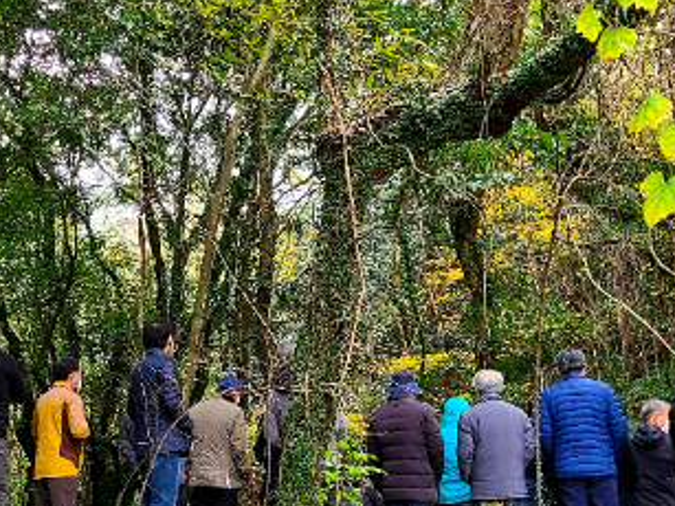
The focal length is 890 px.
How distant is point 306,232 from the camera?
7.20 m

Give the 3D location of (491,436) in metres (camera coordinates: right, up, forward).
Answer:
(1.26, -1.53, 7.51)

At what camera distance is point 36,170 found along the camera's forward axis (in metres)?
9.99

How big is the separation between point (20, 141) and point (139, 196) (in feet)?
4.71

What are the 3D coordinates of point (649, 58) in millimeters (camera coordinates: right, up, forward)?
(1999, 1252, 6134)

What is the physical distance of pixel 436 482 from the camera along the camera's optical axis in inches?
304

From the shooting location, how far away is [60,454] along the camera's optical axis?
6.62 m

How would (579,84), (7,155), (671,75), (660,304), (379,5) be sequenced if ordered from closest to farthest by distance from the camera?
(671,75) < (579,84) < (379,5) < (7,155) < (660,304)

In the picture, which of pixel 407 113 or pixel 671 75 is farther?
pixel 407 113

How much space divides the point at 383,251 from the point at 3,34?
14.9 ft

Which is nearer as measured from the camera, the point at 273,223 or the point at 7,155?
the point at 273,223

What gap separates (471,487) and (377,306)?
226 centimetres

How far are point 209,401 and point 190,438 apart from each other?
1.13ft

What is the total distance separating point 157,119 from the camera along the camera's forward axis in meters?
9.64

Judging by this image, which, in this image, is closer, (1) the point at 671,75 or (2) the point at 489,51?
(1) the point at 671,75

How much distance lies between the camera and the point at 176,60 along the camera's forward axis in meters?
9.07

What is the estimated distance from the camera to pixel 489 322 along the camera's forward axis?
1259cm

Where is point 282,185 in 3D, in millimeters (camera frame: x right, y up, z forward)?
(-456, 537, 7232)

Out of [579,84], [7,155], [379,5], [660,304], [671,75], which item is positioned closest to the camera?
[671,75]

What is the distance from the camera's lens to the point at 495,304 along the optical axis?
1302 cm

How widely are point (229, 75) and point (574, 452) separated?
14.3 ft

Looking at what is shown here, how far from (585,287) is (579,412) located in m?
4.78

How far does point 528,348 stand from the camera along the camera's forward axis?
40.3 feet
